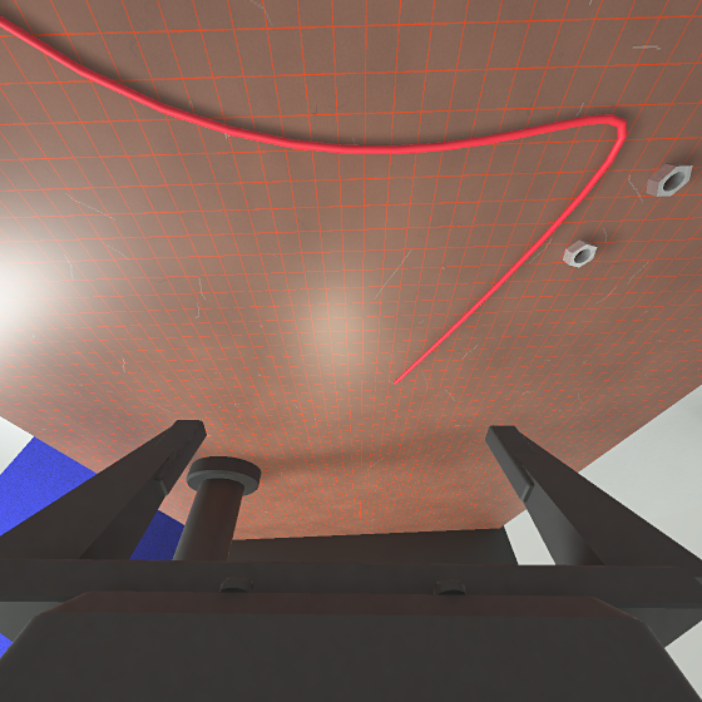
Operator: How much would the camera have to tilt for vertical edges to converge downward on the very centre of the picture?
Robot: roughly 44 deg
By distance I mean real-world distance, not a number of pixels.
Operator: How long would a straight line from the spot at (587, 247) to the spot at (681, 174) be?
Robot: roughly 0.04 m
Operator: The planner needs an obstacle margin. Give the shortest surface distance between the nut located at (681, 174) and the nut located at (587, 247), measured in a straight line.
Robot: roughly 0.03 m
